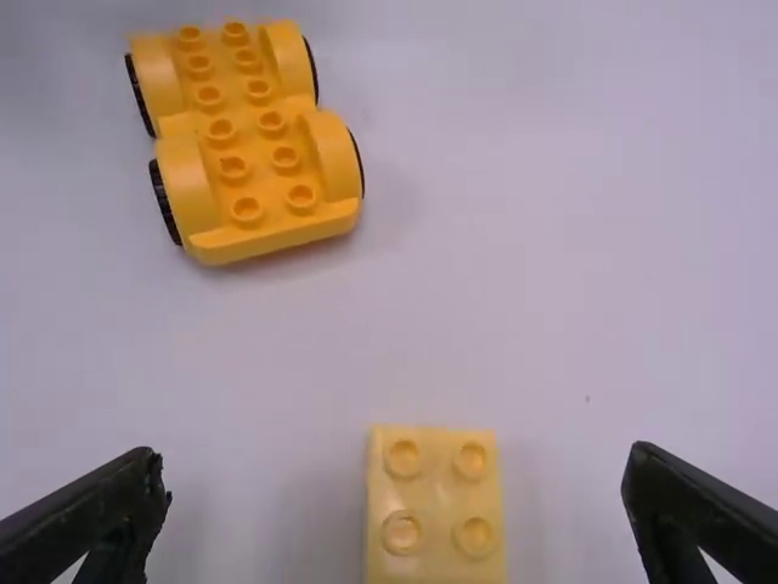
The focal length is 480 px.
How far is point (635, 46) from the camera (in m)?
0.25
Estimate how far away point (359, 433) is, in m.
0.14
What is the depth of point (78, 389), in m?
0.13
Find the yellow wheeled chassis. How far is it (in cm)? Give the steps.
Location: (253, 149)
Edges: (156, 156), (336, 115)
Span in pixels = √((336 − 156)² + (156 − 115)²) = 185 px
Real span ≈ 5.4 cm
Distance = focal length × real span ÷ span in pixels = 480 × 5.4 ÷ 185 = 14.0 cm
